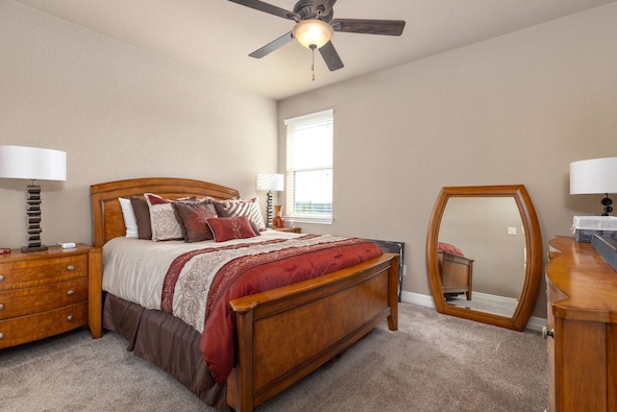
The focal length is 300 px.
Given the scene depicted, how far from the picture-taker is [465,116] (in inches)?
122

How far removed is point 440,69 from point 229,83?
2.70 meters

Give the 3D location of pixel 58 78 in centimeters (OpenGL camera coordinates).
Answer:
(-228, 116, -276)

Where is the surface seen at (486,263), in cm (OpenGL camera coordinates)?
(174, -56, -289)

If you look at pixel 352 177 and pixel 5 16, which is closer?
pixel 5 16

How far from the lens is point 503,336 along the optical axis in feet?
8.42

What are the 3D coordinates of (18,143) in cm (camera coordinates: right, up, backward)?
(-245, 53, -256)

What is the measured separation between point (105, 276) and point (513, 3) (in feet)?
13.6

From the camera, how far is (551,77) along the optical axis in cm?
266

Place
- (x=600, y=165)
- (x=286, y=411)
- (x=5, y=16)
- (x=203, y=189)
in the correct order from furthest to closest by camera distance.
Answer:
(x=203, y=189) → (x=5, y=16) → (x=600, y=165) → (x=286, y=411)

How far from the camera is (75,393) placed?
1811 millimetres

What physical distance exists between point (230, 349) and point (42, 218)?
241cm

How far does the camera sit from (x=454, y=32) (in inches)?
112

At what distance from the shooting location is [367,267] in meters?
2.27

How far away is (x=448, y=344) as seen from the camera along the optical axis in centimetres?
241

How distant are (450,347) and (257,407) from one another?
1.57 metres

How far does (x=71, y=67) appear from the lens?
283 centimetres

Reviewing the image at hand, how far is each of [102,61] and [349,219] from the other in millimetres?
3229

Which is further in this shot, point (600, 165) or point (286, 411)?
point (600, 165)

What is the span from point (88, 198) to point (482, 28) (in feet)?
13.5

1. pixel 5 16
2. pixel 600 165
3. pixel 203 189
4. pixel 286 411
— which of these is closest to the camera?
pixel 286 411

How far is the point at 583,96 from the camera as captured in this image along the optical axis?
2.52 m

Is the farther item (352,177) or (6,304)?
(352,177)
